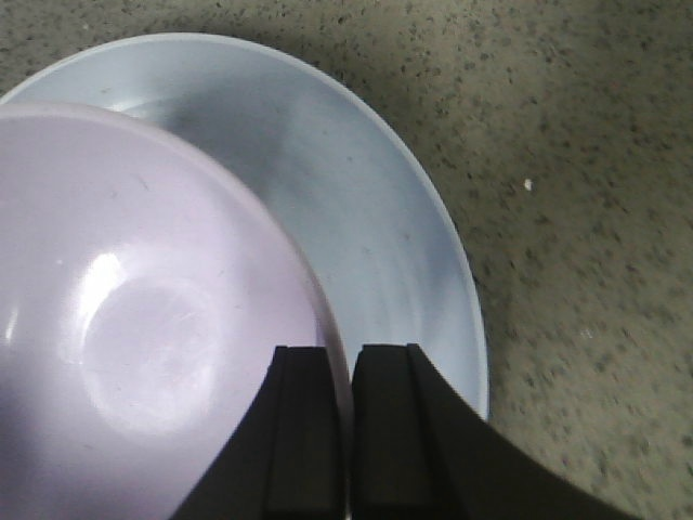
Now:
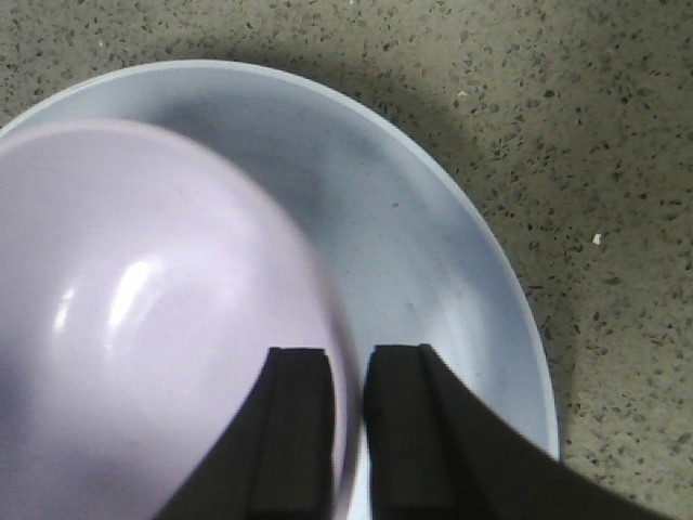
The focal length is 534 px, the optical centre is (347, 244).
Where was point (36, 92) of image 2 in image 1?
[27, 73]
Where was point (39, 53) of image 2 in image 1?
[30, 37]
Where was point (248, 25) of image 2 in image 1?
[217, 4]
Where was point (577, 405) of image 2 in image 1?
[514, 332]
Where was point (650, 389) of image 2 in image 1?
[576, 315]
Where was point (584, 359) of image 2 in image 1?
[519, 291]
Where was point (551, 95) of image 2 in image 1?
[486, 58]
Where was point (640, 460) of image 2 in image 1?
[570, 381]
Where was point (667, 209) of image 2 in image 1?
[587, 155]
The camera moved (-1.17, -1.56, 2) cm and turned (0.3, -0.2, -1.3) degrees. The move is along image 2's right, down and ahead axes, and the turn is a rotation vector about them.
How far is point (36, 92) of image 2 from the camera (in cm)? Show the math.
Match in image 1: (27, 73)
Lens distortion: small
Corrected for the turn = (27, 73) rotated by (-0.3, 0.2, 1.3) degrees = (34, 69)
Shift in y = 69 - 92 = -23 px
Pixels from centre = 69 - 244 = -175 px
Depth = (focal length × move down - pixels from centre × move ahead) / shift = (534 × (-1.56) - (-175) × 2) / (-23) = (-833.04 - (-350)) / (-23) = -483.04 / (-23) = 21.0 cm
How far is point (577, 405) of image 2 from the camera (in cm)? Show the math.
Match in image 1: (514, 332)
Lens distortion: small
Corrected for the turn = (514, 332) rotated by (-0.3, 0.2, 1.3) degrees = (514, 339)
Shift in y = 339 - 405 = -66 px
Pixels from centre = 339 - 244 = 95 px
Depth = (focal length × move down - pixels from centre × move ahead) / shift = (534 × (-1.56) - 95 × 2) / (-66) = (-833.04 - 190) / (-66) = -1023.04 / (-66) = 15.5 cm
